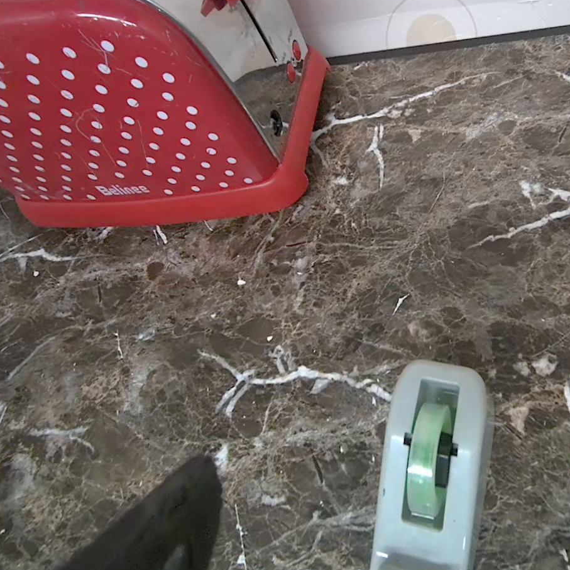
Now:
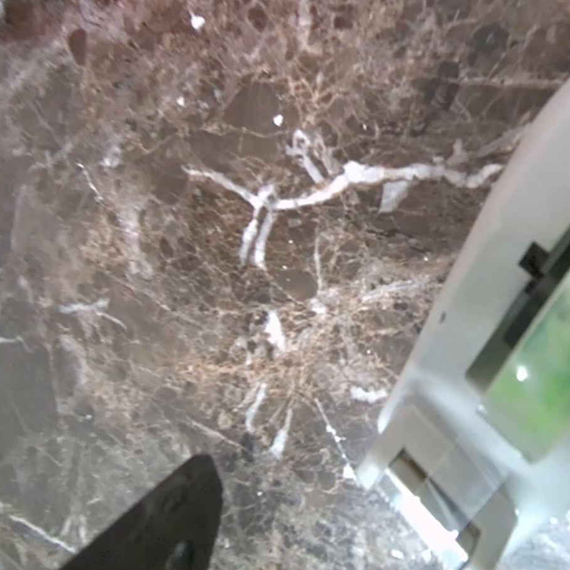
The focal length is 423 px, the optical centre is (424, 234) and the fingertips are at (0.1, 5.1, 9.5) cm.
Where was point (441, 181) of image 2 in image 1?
[344, 382]
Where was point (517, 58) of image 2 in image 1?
[386, 338]
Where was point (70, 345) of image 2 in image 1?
[22, 463]
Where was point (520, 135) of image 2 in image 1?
[382, 369]
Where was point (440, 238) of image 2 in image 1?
[337, 410]
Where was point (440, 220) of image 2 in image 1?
[339, 401]
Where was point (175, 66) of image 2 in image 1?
[217, 298]
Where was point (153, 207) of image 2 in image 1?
[163, 369]
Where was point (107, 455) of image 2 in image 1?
out of view
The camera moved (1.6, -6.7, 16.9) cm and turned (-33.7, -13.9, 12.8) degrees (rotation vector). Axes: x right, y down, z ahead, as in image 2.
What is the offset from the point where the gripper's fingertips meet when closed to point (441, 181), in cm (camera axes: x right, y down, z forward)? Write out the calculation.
Match in image 1: (344, 382)
Lens distortion: small, but non-square pixels can throw off triangulation
Depth ~ 13.4 cm
Right of the camera = (x - centre x) * depth / focal length = (441 - 424) * 13.4 / 423 = 0.5 cm
Down from the camera = (y - centre y) * depth / focal length = (181 - 234) * 13.4 / 423 = -1.7 cm
From the fingertips = (right, down, depth) - fingertips = (0.5, -1.7, 13.4) - (0.1, 5.1, 9.5) = (0.4, -6.8, 3.9) cm
Between the fingers? no
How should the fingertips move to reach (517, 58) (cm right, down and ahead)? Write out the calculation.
Match in image 1: (386, 338)
Lens distortion: small, but non-square pixels can throw off triangulation
Depth ~ 12.1 cm
Right of the camera ~ 2.7 cm
Down from the camera ~ -4.7 cm
From the fingertips = (right, down, depth) - fingertips = (2.7, -4.7, 12.1) - (0.1, 5.1, 9.5) = (2.6, -9.8, 2.6) cm
Between the fingers? no
